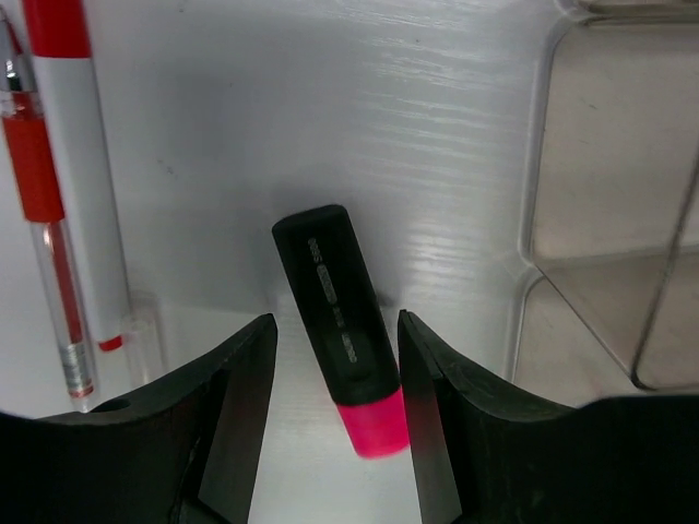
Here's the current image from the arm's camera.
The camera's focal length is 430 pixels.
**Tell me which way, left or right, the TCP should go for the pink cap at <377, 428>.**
Compared with the jaws, the pink cap at <377, 428> is off to the right.

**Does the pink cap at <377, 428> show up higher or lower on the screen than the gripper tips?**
In the camera image, the pink cap at <377, 428> appears lower than the gripper tips.

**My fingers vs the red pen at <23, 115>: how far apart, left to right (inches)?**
To be in line with the red pen at <23, 115>, the fingertips should slide 3.2 in left.

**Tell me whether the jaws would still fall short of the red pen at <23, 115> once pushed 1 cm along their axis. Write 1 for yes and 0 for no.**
1

